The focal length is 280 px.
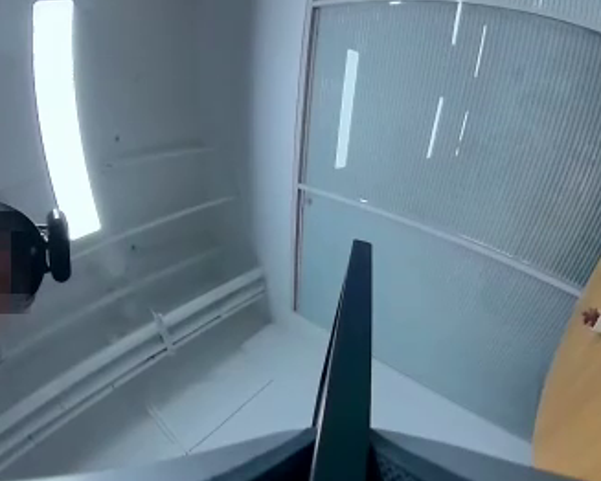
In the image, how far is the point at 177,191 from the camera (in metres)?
2.601

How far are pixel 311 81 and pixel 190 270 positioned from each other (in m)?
2.024

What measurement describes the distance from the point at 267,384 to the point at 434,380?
1.308 meters

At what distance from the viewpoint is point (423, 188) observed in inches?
55.13

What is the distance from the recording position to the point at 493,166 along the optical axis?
112.9cm

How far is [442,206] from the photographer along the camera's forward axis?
1355 millimetres

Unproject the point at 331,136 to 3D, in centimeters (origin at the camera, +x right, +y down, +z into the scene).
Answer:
(18.0, -63.8, 168.8)

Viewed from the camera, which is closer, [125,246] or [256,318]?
[125,246]

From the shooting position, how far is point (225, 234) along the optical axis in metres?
2.793

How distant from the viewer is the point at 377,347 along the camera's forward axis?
195.1cm

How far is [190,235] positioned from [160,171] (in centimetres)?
70.7

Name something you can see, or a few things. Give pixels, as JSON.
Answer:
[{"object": "thin dark blade", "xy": [337, 421]}]

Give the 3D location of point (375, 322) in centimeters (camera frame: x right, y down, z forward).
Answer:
(54.0, 58.3, 188.6)

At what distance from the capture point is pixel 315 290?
221.8 centimetres

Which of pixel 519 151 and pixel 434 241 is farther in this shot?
pixel 434 241

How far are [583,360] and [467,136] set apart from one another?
3.506 feet

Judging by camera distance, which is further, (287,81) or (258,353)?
(258,353)

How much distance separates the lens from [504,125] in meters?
1.047
